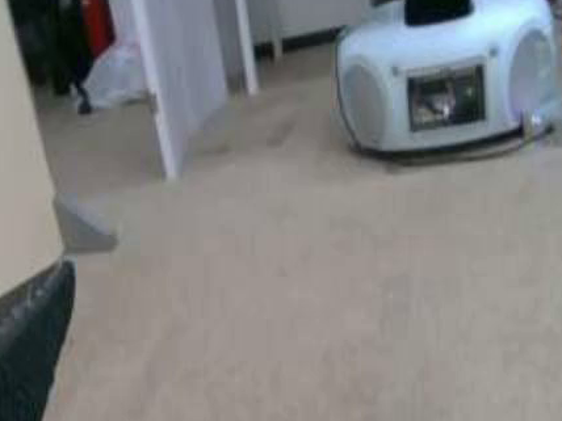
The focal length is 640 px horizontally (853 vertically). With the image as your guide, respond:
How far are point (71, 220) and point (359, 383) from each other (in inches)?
36.60

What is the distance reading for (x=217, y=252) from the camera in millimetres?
1448

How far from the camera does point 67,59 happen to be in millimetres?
3555

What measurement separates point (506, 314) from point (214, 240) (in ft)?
2.292

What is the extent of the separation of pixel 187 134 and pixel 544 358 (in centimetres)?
154.5

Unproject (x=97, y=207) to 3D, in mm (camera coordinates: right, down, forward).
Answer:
(-525, -2, 1885)

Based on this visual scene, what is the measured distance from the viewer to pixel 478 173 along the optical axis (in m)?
1.486

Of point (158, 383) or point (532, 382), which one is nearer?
point (532, 382)

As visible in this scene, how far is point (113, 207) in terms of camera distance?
6.086 ft

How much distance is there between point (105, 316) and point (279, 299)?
367 millimetres

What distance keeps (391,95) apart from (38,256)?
88.7cm

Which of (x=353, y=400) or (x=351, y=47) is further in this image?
(x=351, y=47)

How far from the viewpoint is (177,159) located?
6.628 ft

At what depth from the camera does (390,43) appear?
158.8 centimetres

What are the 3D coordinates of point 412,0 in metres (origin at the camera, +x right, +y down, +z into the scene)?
(0.326, -0.379, 1.634)

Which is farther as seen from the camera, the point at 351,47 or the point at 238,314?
the point at 351,47

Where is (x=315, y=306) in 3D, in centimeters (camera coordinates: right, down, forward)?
(6.6, 13.0, 115.2)

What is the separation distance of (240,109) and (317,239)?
45.50 inches

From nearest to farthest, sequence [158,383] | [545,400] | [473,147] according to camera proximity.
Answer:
[545,400]
[158,383]
[473,147]

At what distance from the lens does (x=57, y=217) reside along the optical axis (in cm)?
161.9

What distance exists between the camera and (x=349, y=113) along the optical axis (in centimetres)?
167.8

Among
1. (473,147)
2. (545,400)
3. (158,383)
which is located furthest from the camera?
(473,147)

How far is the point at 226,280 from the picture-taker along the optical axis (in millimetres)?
1323
